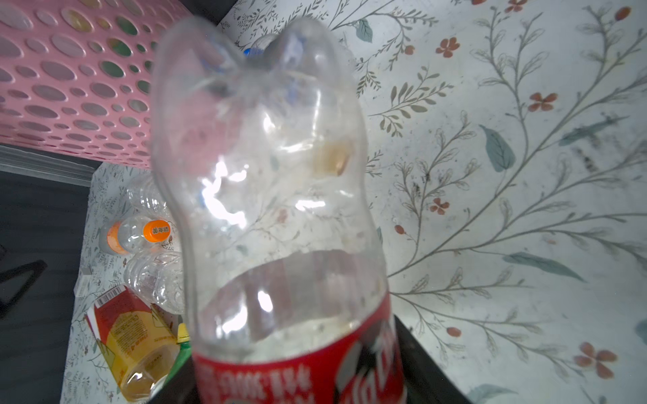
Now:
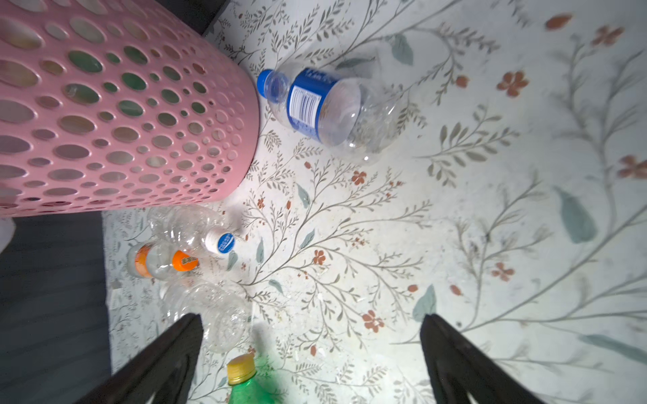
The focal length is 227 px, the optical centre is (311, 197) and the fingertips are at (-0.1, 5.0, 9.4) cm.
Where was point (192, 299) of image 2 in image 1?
[156, 260]
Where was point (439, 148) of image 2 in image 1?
[390, 105]
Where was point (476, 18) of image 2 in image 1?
[421, 2]
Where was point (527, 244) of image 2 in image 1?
[459, 178]
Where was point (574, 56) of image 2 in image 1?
[493, 22]
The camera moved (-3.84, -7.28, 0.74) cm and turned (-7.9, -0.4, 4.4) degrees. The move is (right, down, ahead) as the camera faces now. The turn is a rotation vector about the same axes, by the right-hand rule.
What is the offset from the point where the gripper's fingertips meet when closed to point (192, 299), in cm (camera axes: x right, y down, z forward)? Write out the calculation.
In image 1: (156, 260)
Lens distortion: small
With the camera's turn undone = (156, 260) rotated by (7.9, 0.4, -4.4) degrees = (167, 238)
Shift in y = 238 - 299 = -61 px
Pixels from centre = 238 - 197 = 41 px
Depth = (focal length · move down - pixels from centre · move ahead) / shift = (227 · (-7.28) - 41 · 0.74) / (-61) = (-1652.56 - 30.34) / (-61) = -1682.9 / (-61) = 27.6 cm
Right of the camera ≈ -14.5 cm
Down from the camera ≈ 11.6 cm
Offset = (right, down, depth) - fingertips = (-14.5, 11.6, 27.6) - (-0.1, 5.0, 9.4) = (-14.4, 6.6, 18.2) cm
Is that point where the fingertips would close? no
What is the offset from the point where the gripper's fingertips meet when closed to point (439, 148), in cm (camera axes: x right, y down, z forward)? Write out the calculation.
In image 1: (390, 105)
Lens distortion: small
With the camera's turn undone = (390, 105) rotated by (7.9, 0.4, -4.4) degrees = (388, 59)
Shift in y = 59 - 148 = -89 px
Pixels from centre = 59 - 197 = -138 px
Depth = (focal length · move down - pixels from centre · move ahead) / shift = (227 · (-7.28) - (-138) · 0.74) / (-89) = (-1652.56 - (-102.12)) / (-89) = -1550.44 / (-89) = 17.4 cm
Right of the camera ≈ 9.8 cm
Down from the camera ≈ -3.5 cm
Offset = (right, down, depth) - fingertips = (9.8, -3.5, 17.4) - (-0.1, 5.0, 9.4) = (9.9, -8.5, 8.0) cm
Is that point where the fingertips would close? no
